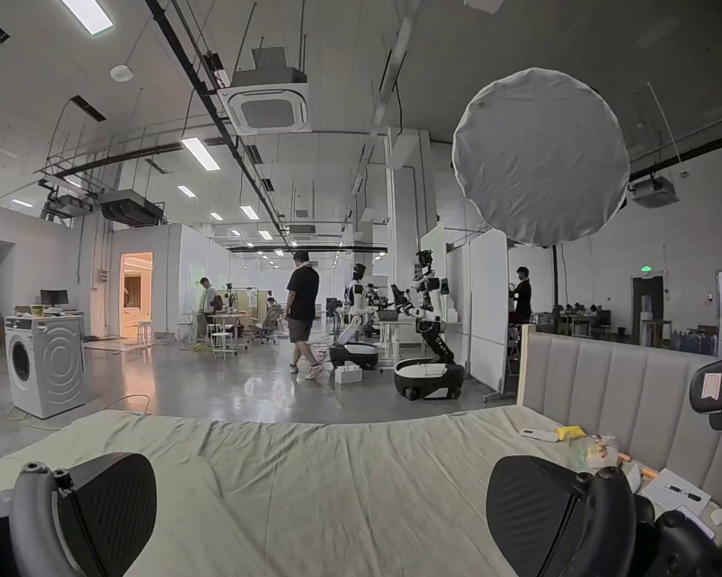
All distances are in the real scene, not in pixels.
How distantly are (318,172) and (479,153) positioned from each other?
7.347m

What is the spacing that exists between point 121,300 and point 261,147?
17.363ft

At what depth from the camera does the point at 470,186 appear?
52.10 inches

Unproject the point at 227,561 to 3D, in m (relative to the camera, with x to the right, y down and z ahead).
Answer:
(-0.225, 0.492, 0.339)

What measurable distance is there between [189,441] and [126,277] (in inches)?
292.62

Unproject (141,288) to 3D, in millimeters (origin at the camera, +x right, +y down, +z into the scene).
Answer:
(-5438, -98, 6012)

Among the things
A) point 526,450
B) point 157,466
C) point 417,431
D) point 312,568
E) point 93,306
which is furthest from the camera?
point 93,306

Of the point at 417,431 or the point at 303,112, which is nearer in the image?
the point at 417,431

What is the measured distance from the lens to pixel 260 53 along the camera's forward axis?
12.613 ft

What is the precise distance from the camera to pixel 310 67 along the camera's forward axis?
4.397 m

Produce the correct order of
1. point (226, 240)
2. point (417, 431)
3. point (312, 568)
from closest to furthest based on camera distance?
point (312, 568), point (417, 431), point (226, 240)

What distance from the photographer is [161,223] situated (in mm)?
6358

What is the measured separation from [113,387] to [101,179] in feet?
19.308

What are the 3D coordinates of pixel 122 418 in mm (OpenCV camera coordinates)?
(-963, 522, 857)

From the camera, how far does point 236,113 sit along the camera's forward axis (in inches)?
116.96

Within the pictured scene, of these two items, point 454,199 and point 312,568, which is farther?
point 454,199

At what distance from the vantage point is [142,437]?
744mm

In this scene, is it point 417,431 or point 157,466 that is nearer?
point 157,466

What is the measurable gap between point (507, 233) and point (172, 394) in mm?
3323

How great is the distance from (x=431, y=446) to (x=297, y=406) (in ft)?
6.706

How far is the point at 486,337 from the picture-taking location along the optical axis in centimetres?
320.6

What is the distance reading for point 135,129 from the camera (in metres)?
4.734

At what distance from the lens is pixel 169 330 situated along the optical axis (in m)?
5.945
